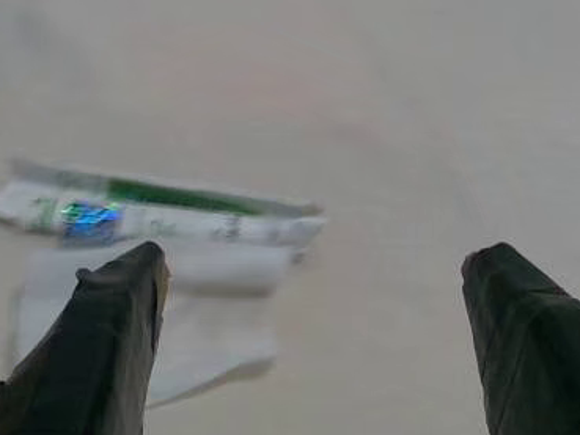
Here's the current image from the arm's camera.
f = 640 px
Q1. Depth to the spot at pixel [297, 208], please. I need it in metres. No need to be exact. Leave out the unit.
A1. 0.32

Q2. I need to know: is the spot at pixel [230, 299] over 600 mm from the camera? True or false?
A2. False.

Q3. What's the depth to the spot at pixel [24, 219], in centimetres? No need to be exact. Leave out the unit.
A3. 27

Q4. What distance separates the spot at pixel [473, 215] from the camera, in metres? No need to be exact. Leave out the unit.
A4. 0.35

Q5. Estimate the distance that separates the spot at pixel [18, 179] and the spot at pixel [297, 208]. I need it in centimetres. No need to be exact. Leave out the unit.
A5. 13

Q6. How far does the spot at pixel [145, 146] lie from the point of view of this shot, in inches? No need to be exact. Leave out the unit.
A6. 13

